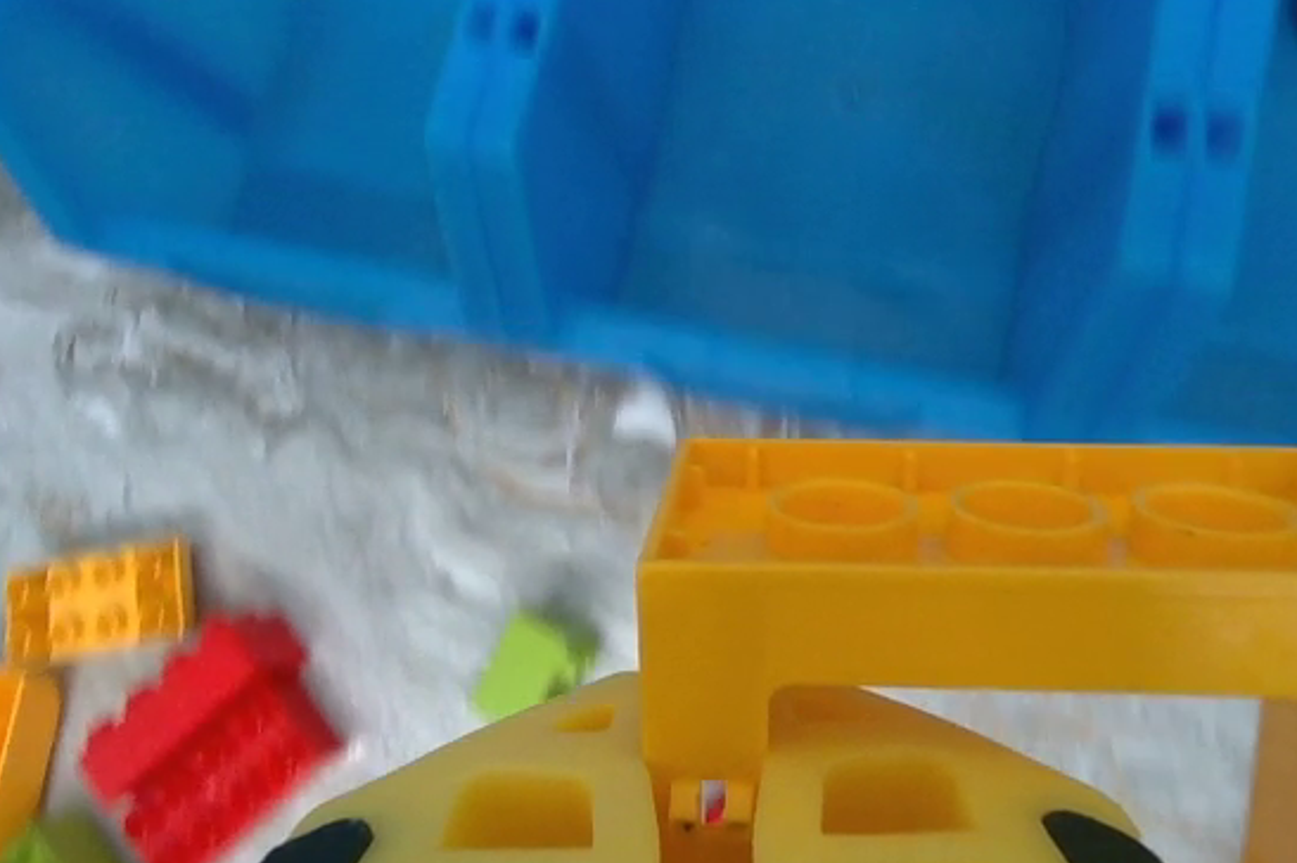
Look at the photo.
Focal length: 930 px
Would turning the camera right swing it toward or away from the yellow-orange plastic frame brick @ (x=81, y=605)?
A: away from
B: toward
A
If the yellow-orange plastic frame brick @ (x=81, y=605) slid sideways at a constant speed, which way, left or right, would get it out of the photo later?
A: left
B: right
B
